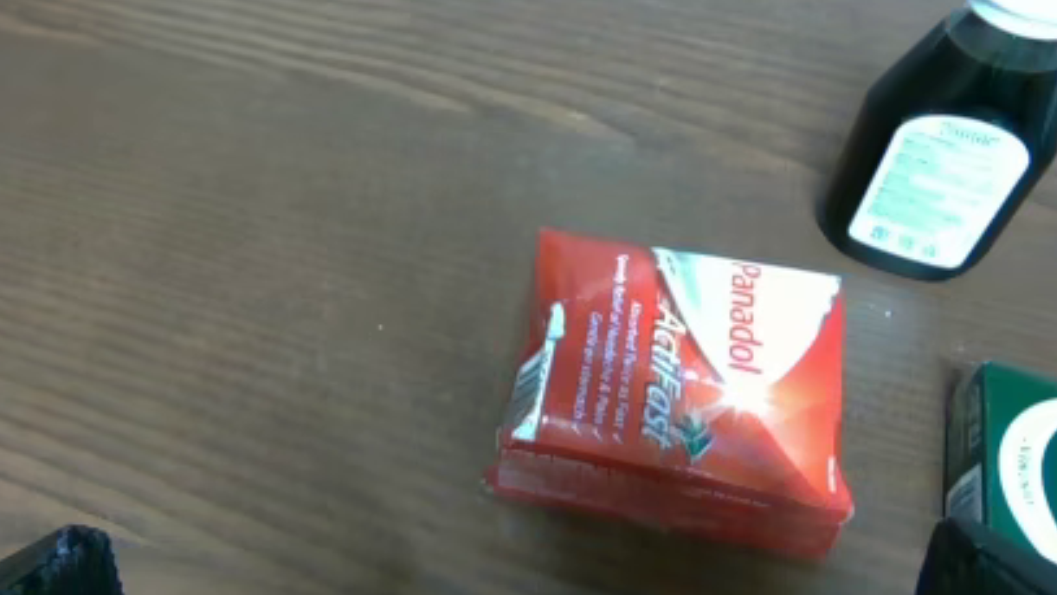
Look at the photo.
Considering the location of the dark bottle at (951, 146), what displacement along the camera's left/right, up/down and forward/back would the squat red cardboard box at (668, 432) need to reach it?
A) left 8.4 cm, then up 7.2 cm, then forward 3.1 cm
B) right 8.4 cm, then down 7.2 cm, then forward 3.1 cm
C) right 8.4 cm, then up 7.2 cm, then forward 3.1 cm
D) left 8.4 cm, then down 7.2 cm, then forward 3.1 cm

C

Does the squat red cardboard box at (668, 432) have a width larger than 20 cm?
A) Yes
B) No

B

